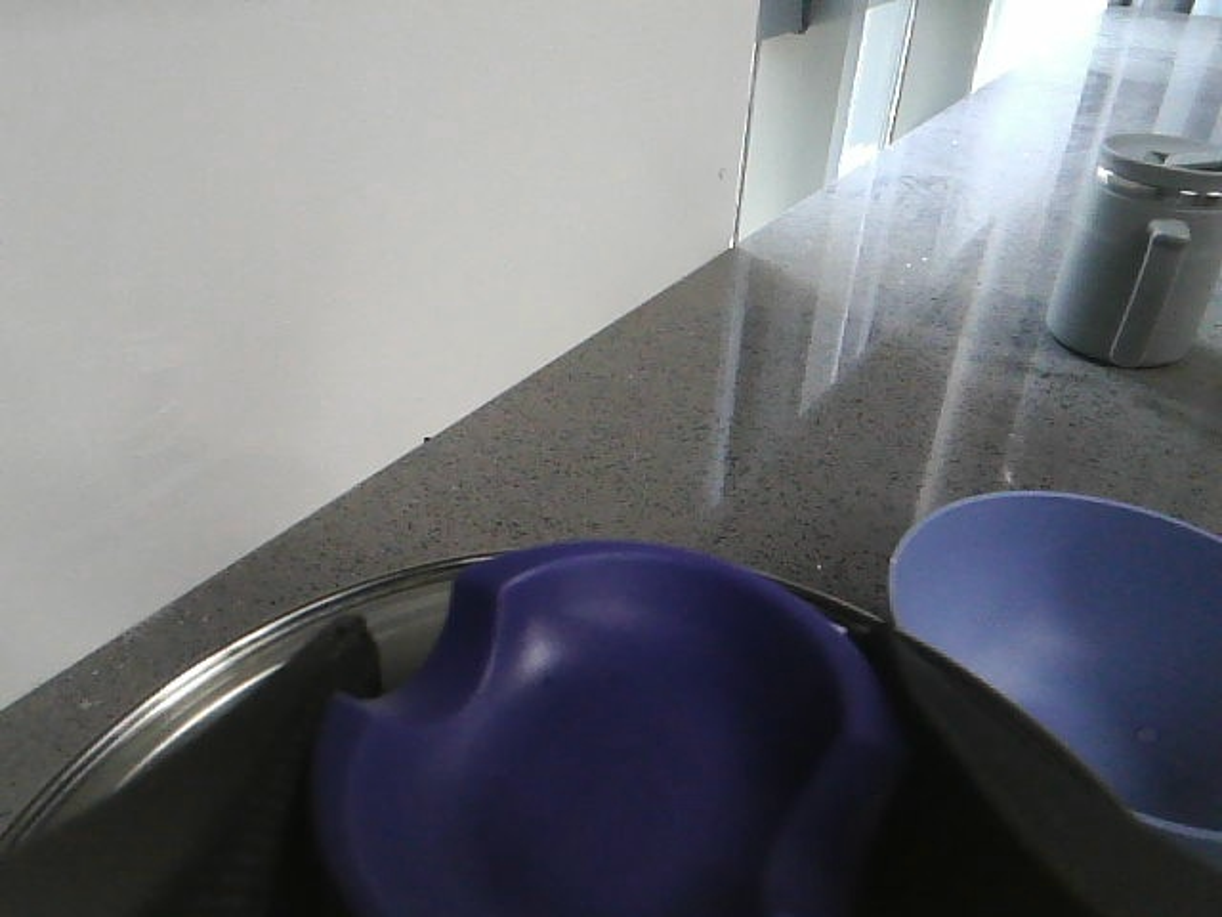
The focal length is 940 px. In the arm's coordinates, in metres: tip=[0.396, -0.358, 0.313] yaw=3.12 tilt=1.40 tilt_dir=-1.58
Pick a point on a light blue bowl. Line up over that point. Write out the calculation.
Light blue bowl: pixel (1079, 602)
Spot straight below the gripper: (608, 687)
Offset right in the picture ≈ 0.185 m
Offset up in the picture ≈ 0.199 m
Picture right, in the arm's axes = (cos(yaw), sin(yaw)) = (cos(3.12), sin(3.12)) = (-1.000, 0.022)
Picture up, in the arm's axes = (-sin(yaw), cos(yaw)) = (-0.022, -1.000)
Move = offset right × picture right + offset up × picture up = 0.185 × (-1.000, 0.022) + 0.199 × (-0.022, -1.000) = (-0.189, -0.195) m
New position = tip + move = (0.396, -0.358) + (-0.189, -0.195) = (0.207, -0.553) m
Distance to move = √((-0.189)² + (-0.195)²) = 0.272 m
Lined up already (within 0.02 m)? 0.272 ≥ 0.02, so no
